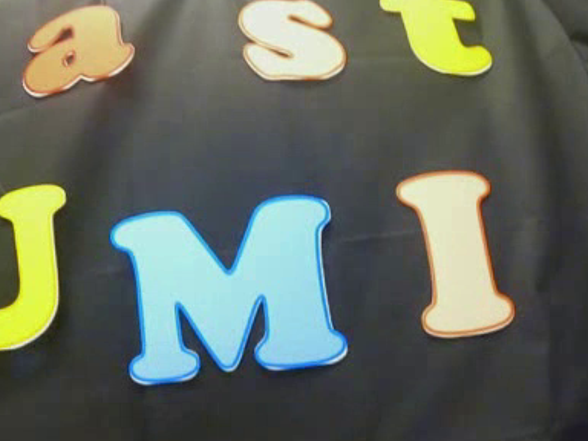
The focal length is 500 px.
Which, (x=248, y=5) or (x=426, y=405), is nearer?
(x=426, y=405)

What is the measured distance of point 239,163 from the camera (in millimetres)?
830

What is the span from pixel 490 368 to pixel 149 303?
571 mm

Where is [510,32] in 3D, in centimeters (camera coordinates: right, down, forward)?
(49.1, -50.1, 94.8)

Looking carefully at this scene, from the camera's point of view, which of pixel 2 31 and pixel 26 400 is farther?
pixel 2 31

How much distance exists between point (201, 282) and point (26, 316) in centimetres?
30.9

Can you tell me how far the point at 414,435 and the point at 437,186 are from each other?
0.464 meters

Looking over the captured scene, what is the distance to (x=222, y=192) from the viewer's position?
0.813m

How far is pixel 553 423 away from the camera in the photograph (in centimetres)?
70.5

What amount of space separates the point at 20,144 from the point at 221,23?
18.56 inches

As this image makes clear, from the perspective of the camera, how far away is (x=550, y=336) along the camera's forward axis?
75.3 centimetres

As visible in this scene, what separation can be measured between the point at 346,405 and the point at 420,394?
0.399ft

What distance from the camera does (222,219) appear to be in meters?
0.799

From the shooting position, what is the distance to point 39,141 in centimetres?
82.4

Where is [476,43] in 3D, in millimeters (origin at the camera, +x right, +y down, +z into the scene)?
(398, -447, 943)

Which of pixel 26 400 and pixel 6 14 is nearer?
pixel 26 400

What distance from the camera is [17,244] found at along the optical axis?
765 mm

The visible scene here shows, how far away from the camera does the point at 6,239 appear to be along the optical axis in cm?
76.6

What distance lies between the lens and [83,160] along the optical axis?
81.9 cm

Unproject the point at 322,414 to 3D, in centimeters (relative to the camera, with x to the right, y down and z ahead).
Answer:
(5.3, 33.4, 71.1)

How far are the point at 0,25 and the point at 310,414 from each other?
3.678 ft
